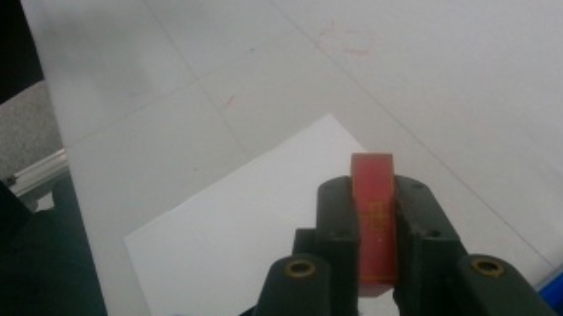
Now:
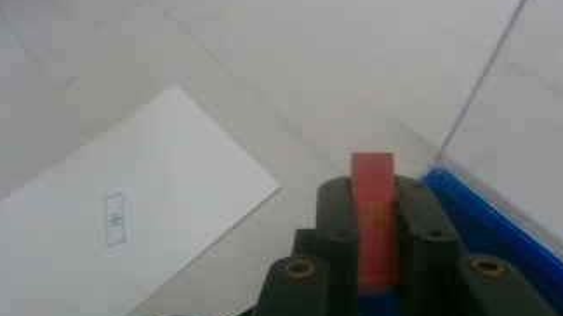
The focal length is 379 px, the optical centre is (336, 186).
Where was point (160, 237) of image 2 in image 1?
hidden
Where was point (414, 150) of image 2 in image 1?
out of view
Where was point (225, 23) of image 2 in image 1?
[373, 58]
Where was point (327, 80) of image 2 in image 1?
[480, 124]
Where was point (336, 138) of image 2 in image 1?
[494, 183]
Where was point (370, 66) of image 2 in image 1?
[525, 114]
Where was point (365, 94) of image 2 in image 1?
[522, 142]
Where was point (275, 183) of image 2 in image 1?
hidden
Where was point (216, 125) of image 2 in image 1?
hidden
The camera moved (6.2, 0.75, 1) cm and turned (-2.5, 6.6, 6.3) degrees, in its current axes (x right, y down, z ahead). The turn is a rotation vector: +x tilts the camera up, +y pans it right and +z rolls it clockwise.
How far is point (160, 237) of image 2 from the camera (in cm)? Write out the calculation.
Same point in image 1: hidden, so can't triangulate
Depth ≈ 18.8 cm
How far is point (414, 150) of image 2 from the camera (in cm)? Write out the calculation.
Same point in image 1: out of view, so can't triangulate
Depth ≈ 19.9 cm
